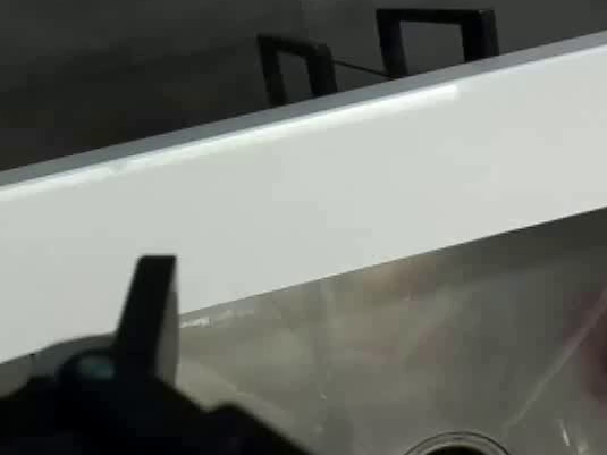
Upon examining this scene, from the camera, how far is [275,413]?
0.64 metres

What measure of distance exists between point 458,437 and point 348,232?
0.32 metres

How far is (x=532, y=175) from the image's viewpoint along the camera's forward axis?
44.1cm

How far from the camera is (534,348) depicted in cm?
67.5

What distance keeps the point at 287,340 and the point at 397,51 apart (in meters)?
0.25

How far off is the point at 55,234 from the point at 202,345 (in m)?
0.24

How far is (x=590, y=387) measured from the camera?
0.69 meters

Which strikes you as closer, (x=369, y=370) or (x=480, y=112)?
(x=480, y=112)

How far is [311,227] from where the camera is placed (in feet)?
1.38

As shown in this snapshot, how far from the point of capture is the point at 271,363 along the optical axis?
62.8 cm

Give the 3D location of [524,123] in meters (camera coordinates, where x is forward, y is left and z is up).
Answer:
(0.431, -0.112, 0.053)

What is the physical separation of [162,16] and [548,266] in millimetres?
728

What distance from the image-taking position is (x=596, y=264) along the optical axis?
2.186 ft

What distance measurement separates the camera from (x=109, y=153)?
405mm

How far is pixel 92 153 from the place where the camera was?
0.41 m

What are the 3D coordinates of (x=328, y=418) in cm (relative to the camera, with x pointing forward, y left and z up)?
(65.1, -1.8, -14.7)

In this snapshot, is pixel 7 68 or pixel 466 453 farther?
pixel 7 68

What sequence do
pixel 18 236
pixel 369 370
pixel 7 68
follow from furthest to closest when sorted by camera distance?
pixel 7 68 → pixel 369 370 → pixel 18 236

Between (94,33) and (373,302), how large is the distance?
713 mm

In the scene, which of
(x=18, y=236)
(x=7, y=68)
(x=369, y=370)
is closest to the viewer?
(x=18, y=236)

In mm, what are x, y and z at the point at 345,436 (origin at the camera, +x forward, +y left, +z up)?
(659, -31, -162)

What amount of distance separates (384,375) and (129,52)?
0.71 meters
